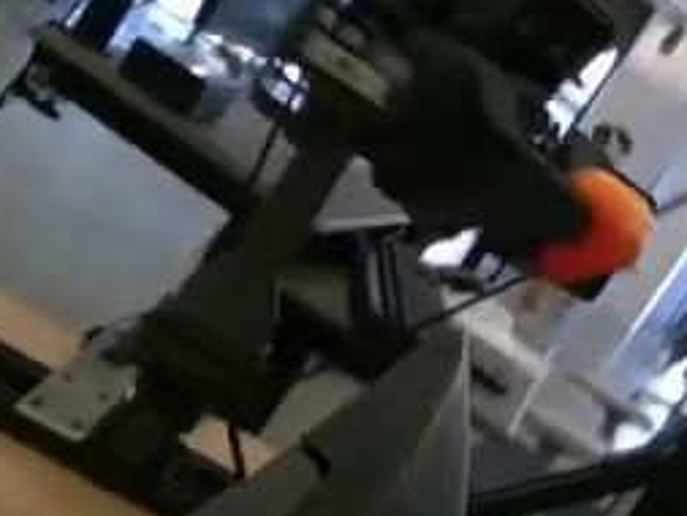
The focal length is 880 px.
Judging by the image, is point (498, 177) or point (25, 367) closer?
point (498, 177)

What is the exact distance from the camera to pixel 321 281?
114.0 cm

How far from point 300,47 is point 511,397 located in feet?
2.96

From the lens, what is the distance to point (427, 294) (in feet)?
4.13

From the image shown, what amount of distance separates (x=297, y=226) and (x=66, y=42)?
0.66 m

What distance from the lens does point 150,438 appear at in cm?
67.5

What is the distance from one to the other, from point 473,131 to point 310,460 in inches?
9.42

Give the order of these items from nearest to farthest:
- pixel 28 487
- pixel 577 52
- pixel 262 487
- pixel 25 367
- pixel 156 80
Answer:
pixel 262 487 < pixel 577 52 < pixel 28 487 < pixel 25 367 < pixel 156 80

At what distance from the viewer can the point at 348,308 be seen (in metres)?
1.11

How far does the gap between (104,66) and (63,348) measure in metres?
0.50

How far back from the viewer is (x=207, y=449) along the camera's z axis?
75.7cm

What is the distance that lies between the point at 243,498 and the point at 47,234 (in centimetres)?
331.1

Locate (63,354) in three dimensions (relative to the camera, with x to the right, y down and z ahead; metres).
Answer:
(-0.225, 0.078, 0.787)

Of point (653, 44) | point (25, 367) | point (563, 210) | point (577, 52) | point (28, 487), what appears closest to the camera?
point (563, 210)

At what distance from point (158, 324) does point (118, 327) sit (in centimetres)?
19.7

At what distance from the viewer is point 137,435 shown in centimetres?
67.4

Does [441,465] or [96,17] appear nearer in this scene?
[441,465]

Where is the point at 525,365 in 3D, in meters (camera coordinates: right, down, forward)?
(0.275, 0.162, 1.310)

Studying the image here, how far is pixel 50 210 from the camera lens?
343.8 centimetres

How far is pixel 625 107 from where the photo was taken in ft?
16.77

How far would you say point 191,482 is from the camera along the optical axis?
0.69 m

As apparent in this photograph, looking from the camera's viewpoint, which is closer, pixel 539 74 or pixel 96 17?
pixel 539 74

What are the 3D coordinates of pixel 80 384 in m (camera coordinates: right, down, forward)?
(-0.195, 0.095, 0.725)
